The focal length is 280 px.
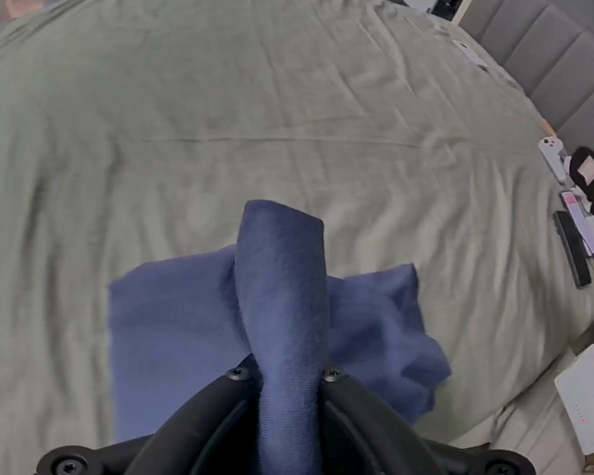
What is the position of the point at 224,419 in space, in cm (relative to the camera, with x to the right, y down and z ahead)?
(-2.1, 5.3, 7.0)

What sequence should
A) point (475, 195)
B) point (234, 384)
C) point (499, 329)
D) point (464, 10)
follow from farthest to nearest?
point (464, 10) > point (475, 195) > point (499, 329) > point (234, 384)

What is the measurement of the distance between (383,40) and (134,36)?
0.547m

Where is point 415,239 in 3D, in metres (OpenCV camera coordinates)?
(0.136, 0.003, 0.309)

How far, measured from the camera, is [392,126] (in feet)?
1.294

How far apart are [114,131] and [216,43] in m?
0.257

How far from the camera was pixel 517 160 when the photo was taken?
462 millimetres

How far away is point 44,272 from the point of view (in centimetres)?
20.0

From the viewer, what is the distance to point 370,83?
43.9cm

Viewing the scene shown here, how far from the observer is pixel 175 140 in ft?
0.976

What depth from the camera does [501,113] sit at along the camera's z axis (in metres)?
0.541

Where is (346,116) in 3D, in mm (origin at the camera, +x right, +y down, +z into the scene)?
(72, -173, 379)

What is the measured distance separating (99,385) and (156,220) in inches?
6.34

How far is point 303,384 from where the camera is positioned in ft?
0.287

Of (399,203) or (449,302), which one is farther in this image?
(399,203)

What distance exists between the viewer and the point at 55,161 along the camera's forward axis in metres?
0.251

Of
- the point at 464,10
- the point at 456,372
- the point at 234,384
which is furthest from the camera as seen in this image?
the point at 464,10

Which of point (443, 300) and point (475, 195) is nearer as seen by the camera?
point (443, 300)

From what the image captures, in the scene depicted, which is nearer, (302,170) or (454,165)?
(302,170)

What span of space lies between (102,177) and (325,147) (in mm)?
264

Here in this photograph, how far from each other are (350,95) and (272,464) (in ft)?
1.490

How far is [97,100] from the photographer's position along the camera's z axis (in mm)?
304

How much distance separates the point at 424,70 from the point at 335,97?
0.307m
